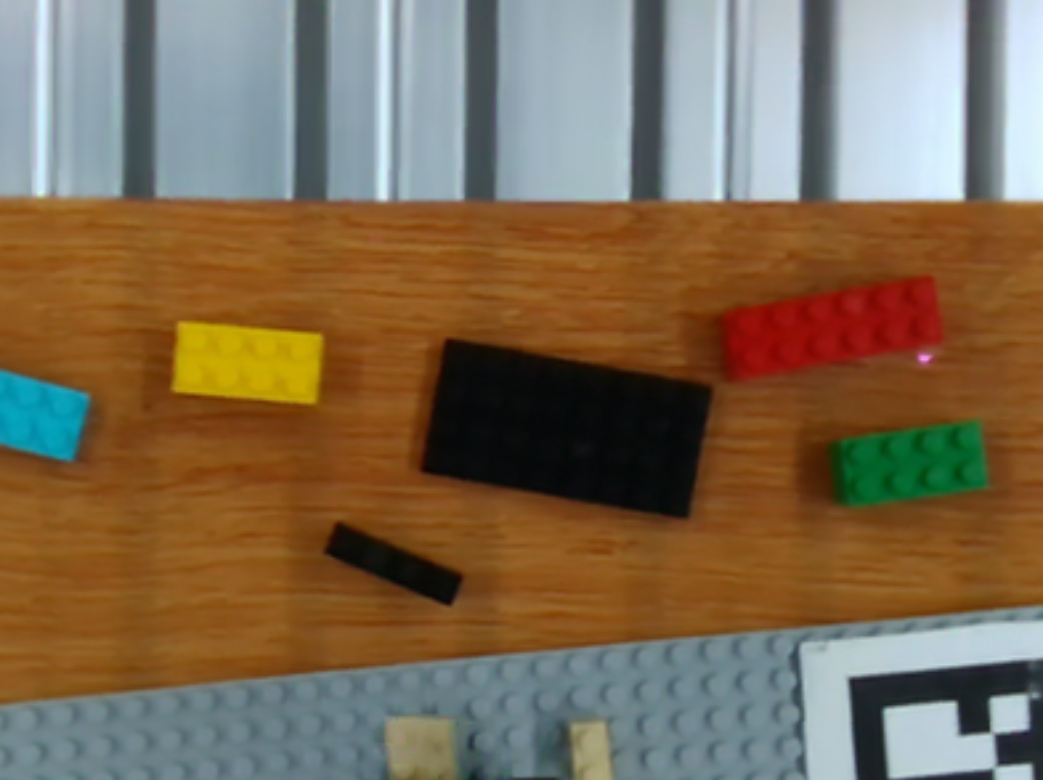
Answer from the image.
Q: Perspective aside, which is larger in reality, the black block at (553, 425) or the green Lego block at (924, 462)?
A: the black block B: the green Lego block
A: A
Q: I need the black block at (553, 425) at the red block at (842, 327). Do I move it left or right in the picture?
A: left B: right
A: B
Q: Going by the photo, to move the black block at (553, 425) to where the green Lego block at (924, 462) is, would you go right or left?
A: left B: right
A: B
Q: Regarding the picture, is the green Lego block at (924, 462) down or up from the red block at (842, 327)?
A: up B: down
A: B
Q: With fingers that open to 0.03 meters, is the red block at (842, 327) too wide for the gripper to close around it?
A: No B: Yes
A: A
